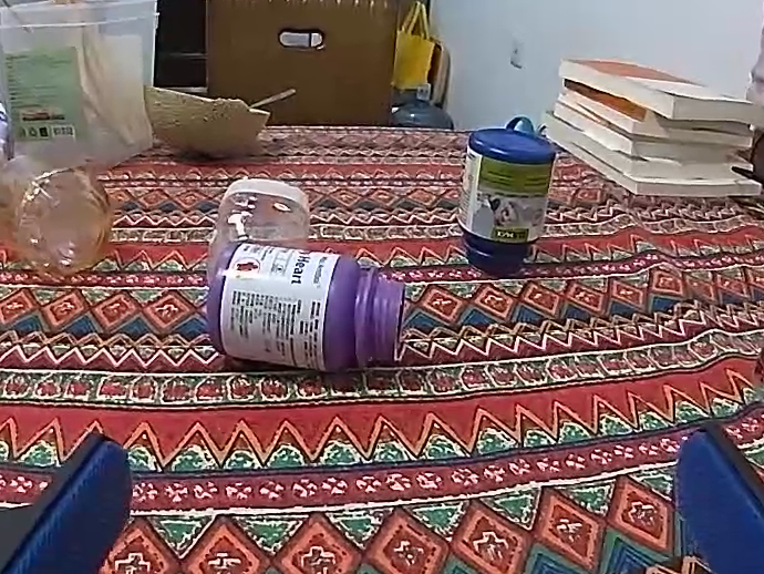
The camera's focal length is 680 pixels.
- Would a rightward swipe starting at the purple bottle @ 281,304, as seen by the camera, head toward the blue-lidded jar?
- yes
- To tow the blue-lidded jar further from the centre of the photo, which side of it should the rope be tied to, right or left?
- right
